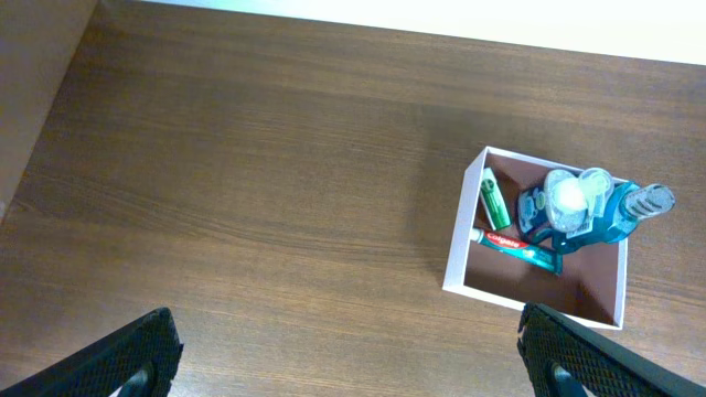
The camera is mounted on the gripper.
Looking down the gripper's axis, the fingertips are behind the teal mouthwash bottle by 10.6 inches.
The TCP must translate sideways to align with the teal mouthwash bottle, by 11.8 inches to the right.
